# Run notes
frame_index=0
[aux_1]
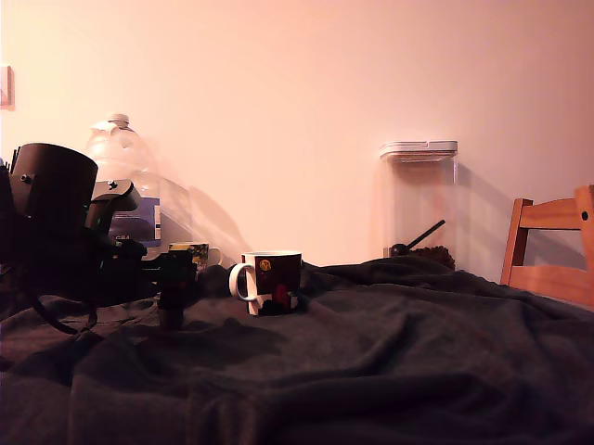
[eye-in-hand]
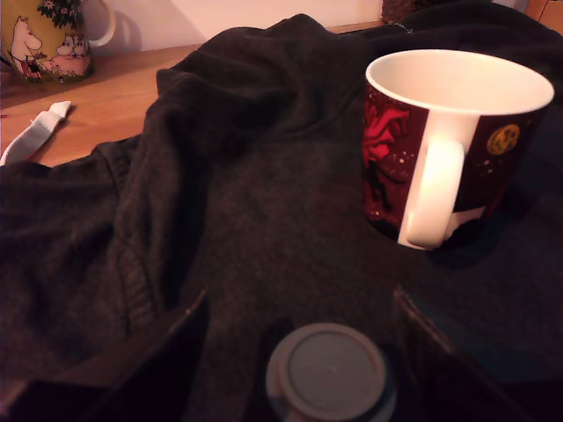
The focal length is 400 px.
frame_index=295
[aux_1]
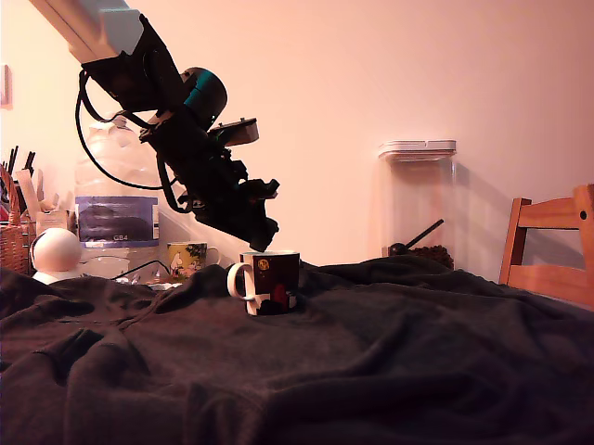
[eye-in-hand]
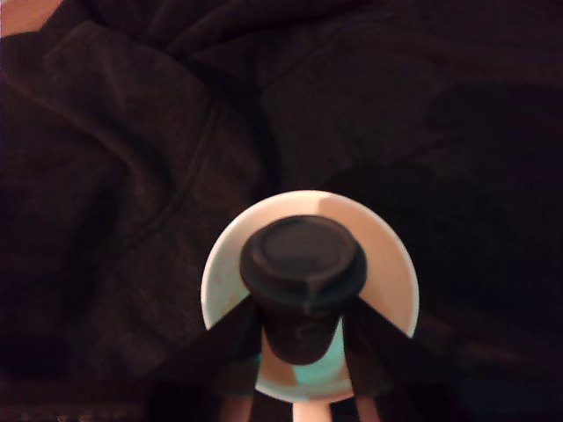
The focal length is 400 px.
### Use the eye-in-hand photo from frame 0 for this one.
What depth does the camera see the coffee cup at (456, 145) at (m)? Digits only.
0.159

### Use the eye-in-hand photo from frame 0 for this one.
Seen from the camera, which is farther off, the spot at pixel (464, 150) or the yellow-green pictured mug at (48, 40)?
yellow-green pictured mug at (48, 40)

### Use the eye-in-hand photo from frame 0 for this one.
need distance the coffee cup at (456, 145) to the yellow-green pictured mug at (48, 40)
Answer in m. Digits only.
0.344

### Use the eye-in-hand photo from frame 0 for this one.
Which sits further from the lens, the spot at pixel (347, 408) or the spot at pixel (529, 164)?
spot at pixel (529, 164)

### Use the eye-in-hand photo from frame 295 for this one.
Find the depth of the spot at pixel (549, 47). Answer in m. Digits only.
0.297

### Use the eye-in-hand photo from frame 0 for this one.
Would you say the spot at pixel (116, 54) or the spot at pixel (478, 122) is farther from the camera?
spot at pixel (116, 54)

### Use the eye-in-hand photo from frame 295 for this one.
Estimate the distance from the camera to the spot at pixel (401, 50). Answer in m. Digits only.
0.301

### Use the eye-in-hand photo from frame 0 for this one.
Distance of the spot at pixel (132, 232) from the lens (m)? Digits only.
0.192

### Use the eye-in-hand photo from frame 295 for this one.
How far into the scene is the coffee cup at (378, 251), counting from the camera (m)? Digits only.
0.166

